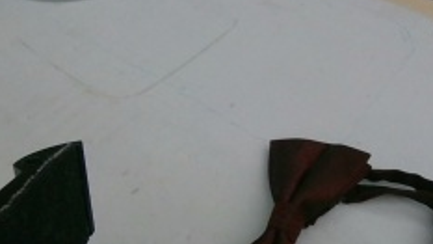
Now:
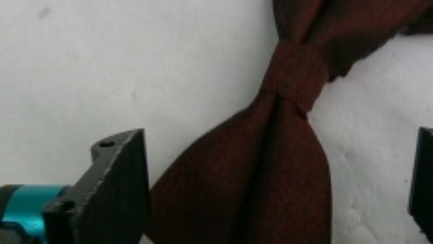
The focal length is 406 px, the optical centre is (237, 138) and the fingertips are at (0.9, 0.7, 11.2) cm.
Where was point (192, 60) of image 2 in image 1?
[224, 218]
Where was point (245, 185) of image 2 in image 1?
out of view
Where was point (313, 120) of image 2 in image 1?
out of view
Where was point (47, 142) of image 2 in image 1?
out of view
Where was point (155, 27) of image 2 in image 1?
[201, 199]
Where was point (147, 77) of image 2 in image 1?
[197, 227]
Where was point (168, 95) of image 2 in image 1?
[209, 238]
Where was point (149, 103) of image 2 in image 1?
[198, 243]
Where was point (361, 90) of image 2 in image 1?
[324, 234]
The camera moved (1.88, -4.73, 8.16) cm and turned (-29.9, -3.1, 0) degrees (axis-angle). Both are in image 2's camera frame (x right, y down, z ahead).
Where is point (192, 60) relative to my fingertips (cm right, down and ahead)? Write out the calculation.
In image 1: (224, 218)
Lens distortion: small
Corrected for the turn = (224, 218) rotated by (29.9, 3.1, 0) degrees = (246, 0)
Parallax in y = 0 - 60 = -60 px
Pixels from centre = 0 - 138 = -138 px
Depth = (focal length * move down - pixels from centre * move ahead) / parallax = (406 * (-4.73) - (-138) * 8.16) / (-60) = (-1920.38 - (-1126.08)) / (-60) = -794.3 / (-60) = 13.2 cm
Right of the camera = (x - centre x) * depth / focal length = (192 - 237) * 13.2 / 406 = -1.5 cm
Down from the camera = (y - centre y) * depth / focal length = (60 - 138) * 13.2 / 406 = -2.5 cm
Offset = (right, down, depth) - fingertips = (-1.5, -2.5, 13.2) - (0.9, 0.7, 11.2) = (-2.4, -3.2, 2.0) cm
Between the fingers? no
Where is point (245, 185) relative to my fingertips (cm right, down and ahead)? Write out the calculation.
In image 1: out of view, so can't triangulate
Estimated depth ≈ 10.5 cm
Right of the camera = (x - centre x) * depth / focal length = (245 - 237) * 10.5 / 406 = 0.2 cm
Down from the camera = (y - centre y) * depth / focal length = (185 - 138) * 10.5 / 406 = 1.2 cm
Offset = (right, down, depth) - fingertips = (0.2, 1.2, 10.5) - (0.9, 0.7, 11.2) = (-0.7, 0.5, -0.7) cm
Between the fingers? yes
